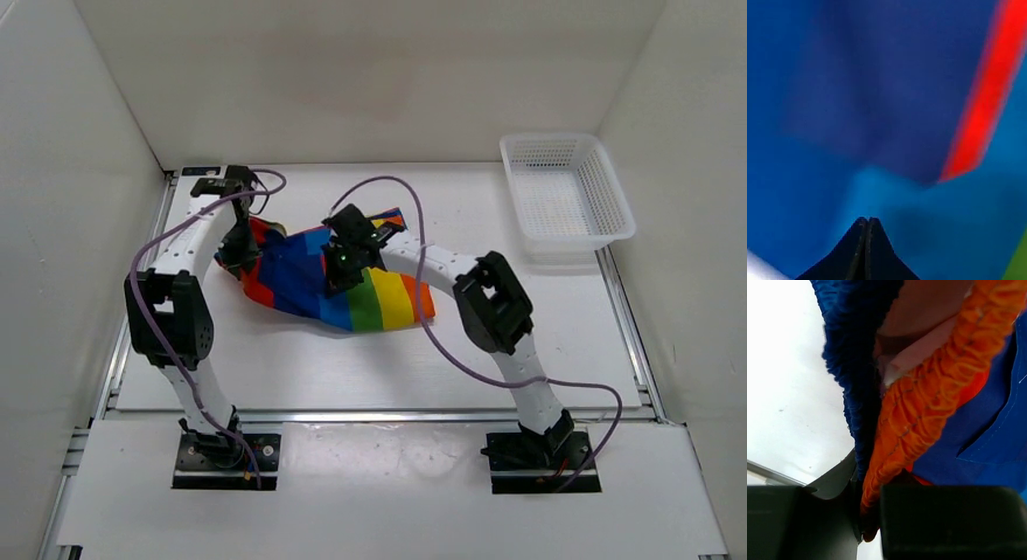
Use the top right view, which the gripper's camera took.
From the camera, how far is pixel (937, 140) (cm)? about 13.8cm
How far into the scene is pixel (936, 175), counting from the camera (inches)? about 5.6in
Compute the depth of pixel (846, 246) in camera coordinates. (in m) about 0.109m
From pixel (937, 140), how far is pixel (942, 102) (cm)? about 1.3cm
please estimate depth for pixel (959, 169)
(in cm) about 13.7cm
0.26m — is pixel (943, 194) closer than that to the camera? yes
